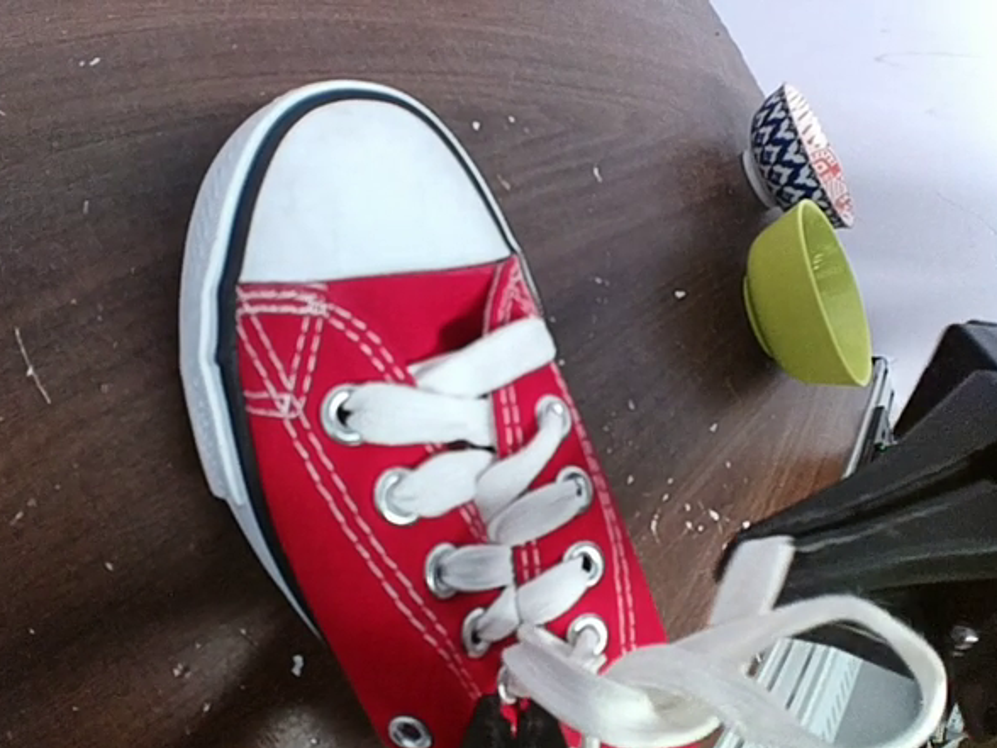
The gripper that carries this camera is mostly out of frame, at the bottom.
What's the planar correction from the current tool axis to the patterned bowl at column 789, row 161?
A. left 7 inches, then up 4 inches B. right 7 inches, then up 4 inches C. right 7 inches, then down 4 inches D. left 7 inches, then down 4 inches
B

hmm, the green bowl at column 804, row 304... left of my hand or right?
A. right B. left
A

In the direction the gripper is pointing, how far off is the green bowl at column 804, row 304?
A. 15 inches B. 28 inches C. 52 inches D. 8 inches
D

